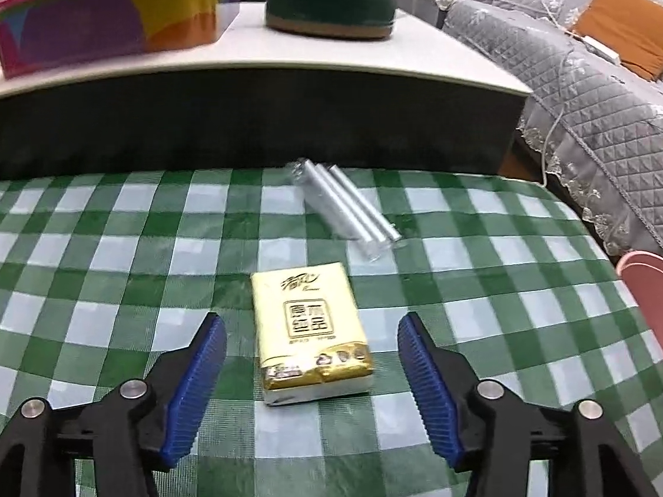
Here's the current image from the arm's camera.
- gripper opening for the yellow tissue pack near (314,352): 52 millimeters
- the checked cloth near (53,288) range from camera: 199 millimeters
